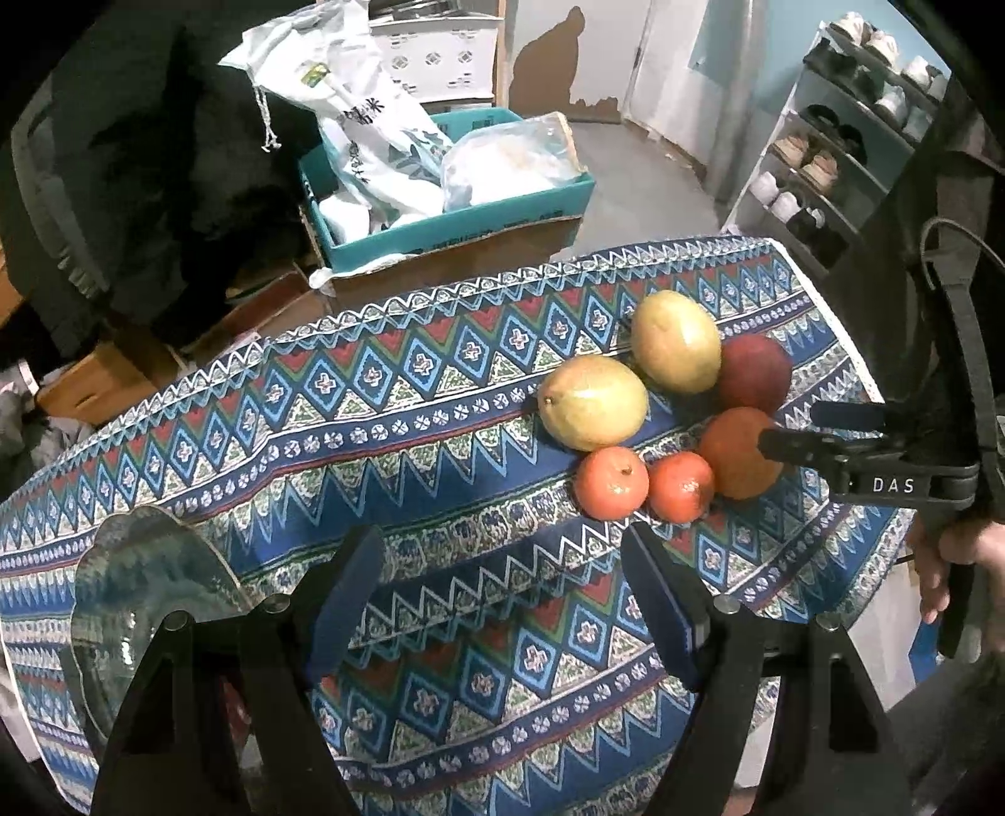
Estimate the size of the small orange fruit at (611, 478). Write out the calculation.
Physical size ≈ 4.4 cm
Opposite edges: (611, 447), (611, 520)
Apparent size = 520 - 447 = 73 px
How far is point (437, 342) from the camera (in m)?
0.27
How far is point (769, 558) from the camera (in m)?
0.23
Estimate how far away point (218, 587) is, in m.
0.17
